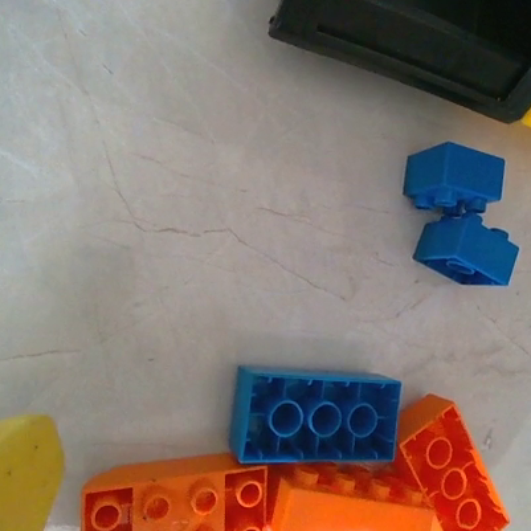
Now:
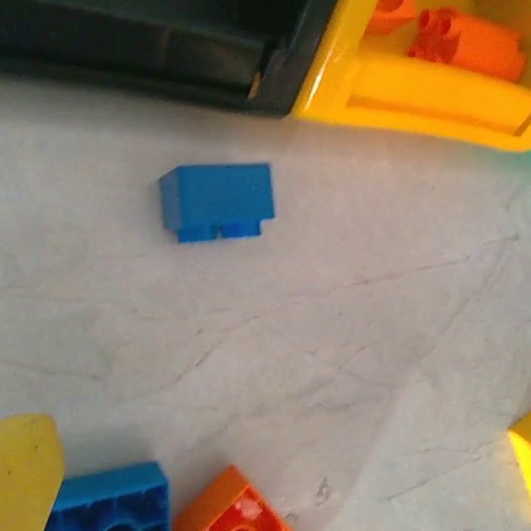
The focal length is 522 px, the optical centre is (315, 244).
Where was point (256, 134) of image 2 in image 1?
[474, 137]
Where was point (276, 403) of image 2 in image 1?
[462, 354]
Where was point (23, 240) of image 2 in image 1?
[313, 182]
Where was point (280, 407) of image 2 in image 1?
[464, 358]
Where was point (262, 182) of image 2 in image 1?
[498, 165]
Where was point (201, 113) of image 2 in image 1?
[439, 114]
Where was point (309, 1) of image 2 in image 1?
out of view
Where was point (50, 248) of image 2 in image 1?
[330, 192]
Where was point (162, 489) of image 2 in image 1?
[397, 387]
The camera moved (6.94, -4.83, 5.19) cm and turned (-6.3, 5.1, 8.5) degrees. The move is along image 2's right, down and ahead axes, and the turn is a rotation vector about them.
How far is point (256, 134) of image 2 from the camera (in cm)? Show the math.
In image 1: (474, 137)
Lens distortion: small
Corrected for the turn = (474, 137) rotated by (6.3, -5.1, -8.5) degrees = (407, 59)
Shift in x = 407 − 256 = 151 px
Pixels from centre = 407 − 315 = 92 px
Depth = (focal length × move right − pixels from centre × move ahead) ÷ shift = (522 × 6.94 − 92 × 5.19) ÷ 151 = (3622.68 − 477.48) ÷ 151 = 3145.2 ÷ 151 = 20.8 cm
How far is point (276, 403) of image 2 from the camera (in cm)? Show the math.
In image 1: (462, 354)
Lens distortion: small
Corrected for the turn = (462, 354) rotated by (6.3, -5.1, -8.5) degrees = (421, 275)
Shift in x = 421 − 276 = 145 px
Pixels from centre = 421 − 315 = 106 px
Depth = (focal length × move right − pixels from centre × move ahead) ÷ shift = (522 × 6.94 − 106 × 5.19) ÷ 145 = (3622.68 − 550.14) ÷ 145 = 3072.54 ÷ 145 = 21.2 cm
